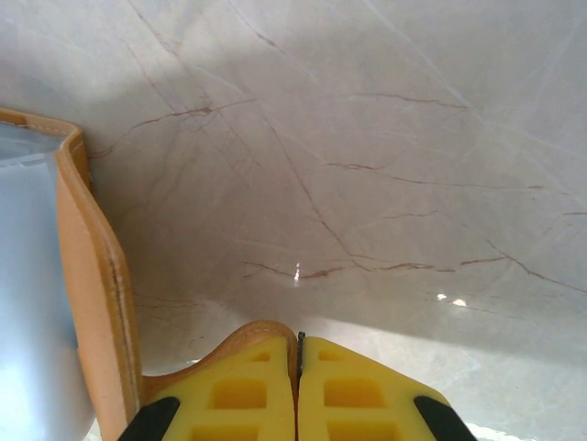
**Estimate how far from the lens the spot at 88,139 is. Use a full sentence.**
In camera coordinates, the spot at 88,139 has a depth of 4.3 in.

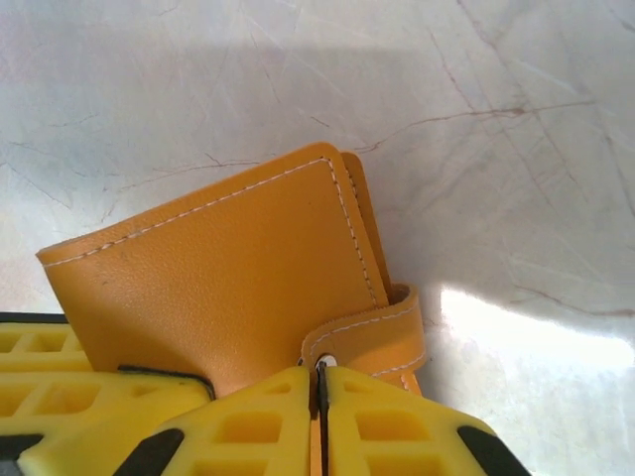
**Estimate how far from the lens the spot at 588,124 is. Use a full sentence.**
In camera coordinates, the spot at 588,124 has a depth of 3.3 in.

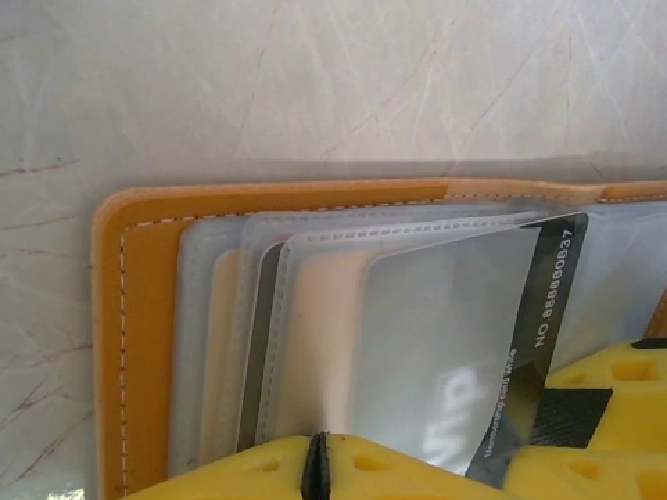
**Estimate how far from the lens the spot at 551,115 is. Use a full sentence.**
In camera coordinates, the spot at 551,115 has a depth of 4.2 in.

